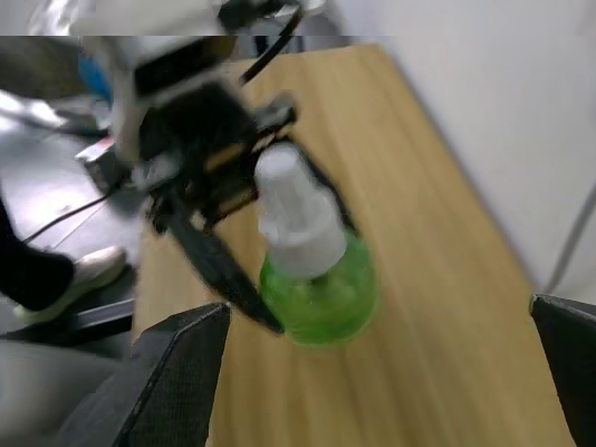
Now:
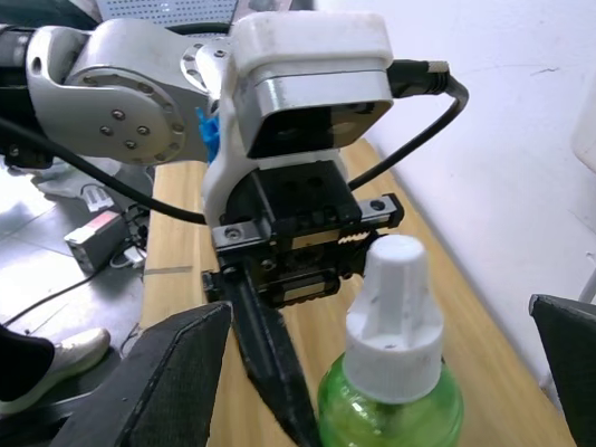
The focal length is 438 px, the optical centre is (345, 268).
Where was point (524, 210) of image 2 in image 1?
[535, 112]
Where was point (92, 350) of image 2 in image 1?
[110, 266]
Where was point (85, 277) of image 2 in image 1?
[101, 195]
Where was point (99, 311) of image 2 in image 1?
[116, 229]
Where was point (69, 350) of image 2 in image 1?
[89, 266]
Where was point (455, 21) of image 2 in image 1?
out of view
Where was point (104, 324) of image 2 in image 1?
[121, 242]
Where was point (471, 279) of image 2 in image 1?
[479, 192]
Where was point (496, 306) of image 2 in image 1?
[501, 218]
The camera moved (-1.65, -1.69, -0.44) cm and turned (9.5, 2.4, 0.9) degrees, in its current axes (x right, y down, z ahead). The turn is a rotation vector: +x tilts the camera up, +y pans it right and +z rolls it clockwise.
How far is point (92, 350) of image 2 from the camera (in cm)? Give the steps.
Same point in image 1: (110, 266)
Lens distortion: small
Without the rotation = (110, 266) rotated by (-9.5, -2.4, -0.9) degrees = (83, 344)
Disparity in x = 83 − 92 = -9 px, too small to triangulate
Depth ≈ 97.7 cm
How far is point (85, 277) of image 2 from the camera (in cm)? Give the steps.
Same point in image 1: (101, 195)
Lens distortion: small
Without the rotation = (101, 195) rotated by (-9.5, -2.4, -0.9) degrees = (79, 271)
Disparity in x = 79 − 85 = -6 px, too small to triangulate
Depth ≈ 116.5 cm
